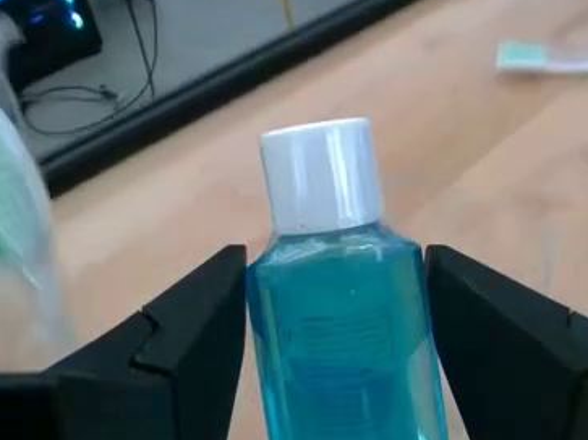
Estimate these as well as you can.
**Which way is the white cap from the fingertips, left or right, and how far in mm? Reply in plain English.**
With respect to the gripper tips, the lateral displacement of the white cap is 4 mm to the left.

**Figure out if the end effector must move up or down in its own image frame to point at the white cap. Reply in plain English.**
Seen from the hand camera, aiming at the white cap calls for a shift up.

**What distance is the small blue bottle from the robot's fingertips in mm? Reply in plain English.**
The small blue bottle lies roughly 18 mm from the fingertips.

